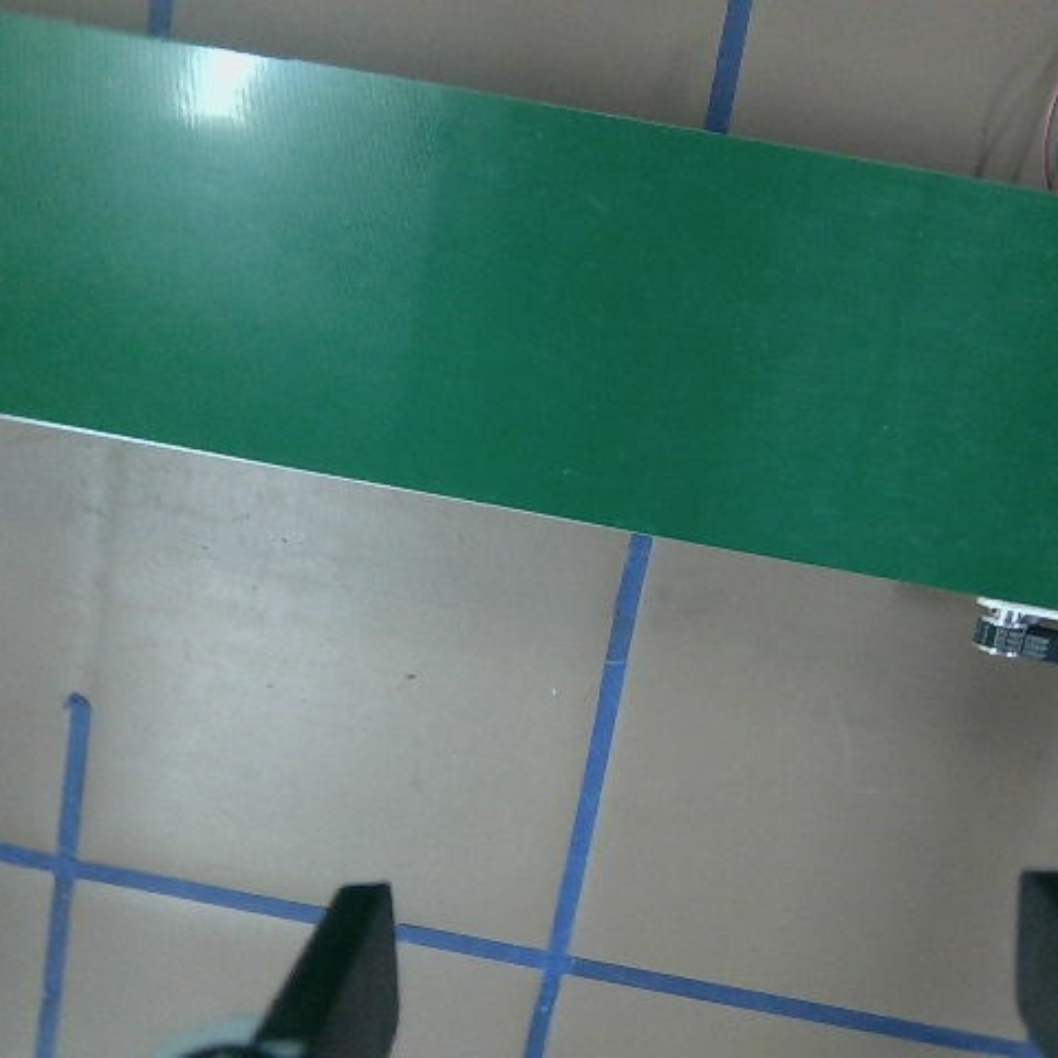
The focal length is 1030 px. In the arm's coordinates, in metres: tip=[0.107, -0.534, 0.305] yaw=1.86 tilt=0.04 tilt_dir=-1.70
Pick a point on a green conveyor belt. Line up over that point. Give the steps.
Green conveyor belt: at (959, 384)
Where the gripper would land: (675, 590)
Gap right in the picture ≈ 0.106 m
Gap up in the picture ≈ 0.086 m
Picture right, in the arm's axes = (cos(yaw), sin(yaw)) = (cos(1.86), sin(1.86)) = (-0.285, 0.958)
Picture up, in the arm's axes = (-sin(yaw), cos(yaw)) = (-0.958, -0.285)
Move = gap right × picture right + gap up × picture up = 0.106 × (-0.285, 0.958) + 0.086 × (-0.958, -0.285) = (-0.113, 0.077) m
Goal = tip + move = (0.107, -0.534) + (-0.113, 0.077) = (-0.006, -0.457) m
Distance to move = √((-0.113)² + 0.077²) = 0.137 m
Already lined up (within 0.02 m)? 0.137 ≥ 0.02, so no
